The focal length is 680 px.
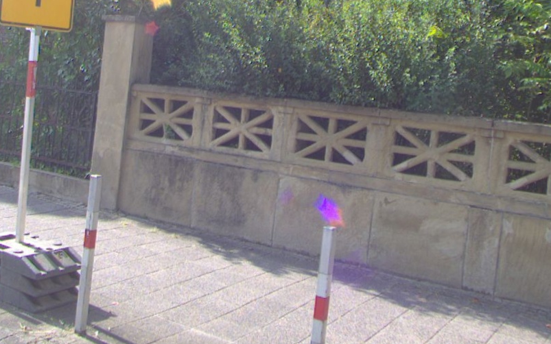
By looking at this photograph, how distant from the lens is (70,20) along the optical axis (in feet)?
14.4

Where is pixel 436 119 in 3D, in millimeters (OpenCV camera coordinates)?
(1337, -431, 5822)

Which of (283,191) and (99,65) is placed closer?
(283,191)

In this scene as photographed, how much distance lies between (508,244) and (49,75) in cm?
555

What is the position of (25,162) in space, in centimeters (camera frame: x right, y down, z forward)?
(-306, -12, 803)

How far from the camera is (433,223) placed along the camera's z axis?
5.87 metres

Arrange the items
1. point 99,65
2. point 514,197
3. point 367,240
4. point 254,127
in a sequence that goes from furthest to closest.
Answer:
point 99,65 > point 254,127 > point 367,240 > point 514,197

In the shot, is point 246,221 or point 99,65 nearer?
point 246,221

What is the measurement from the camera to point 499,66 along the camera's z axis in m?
6.10

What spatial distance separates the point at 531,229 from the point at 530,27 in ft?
7.38

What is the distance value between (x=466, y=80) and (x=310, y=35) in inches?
55.8

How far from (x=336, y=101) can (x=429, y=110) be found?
2.65ft

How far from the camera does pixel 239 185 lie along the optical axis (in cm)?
663

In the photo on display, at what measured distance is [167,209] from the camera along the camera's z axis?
7.02 m

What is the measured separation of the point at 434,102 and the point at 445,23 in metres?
0.70

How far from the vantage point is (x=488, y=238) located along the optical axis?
5.69 metres

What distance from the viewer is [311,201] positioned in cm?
632

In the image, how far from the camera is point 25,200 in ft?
23.8

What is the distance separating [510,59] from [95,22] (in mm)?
4272

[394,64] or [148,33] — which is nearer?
[394,64]

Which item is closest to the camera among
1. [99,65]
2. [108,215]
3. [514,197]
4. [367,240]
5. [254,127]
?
[514,197]

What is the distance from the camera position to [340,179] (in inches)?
245

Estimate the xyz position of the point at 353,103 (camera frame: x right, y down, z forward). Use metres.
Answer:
(0.69, -0.60, 6.16)
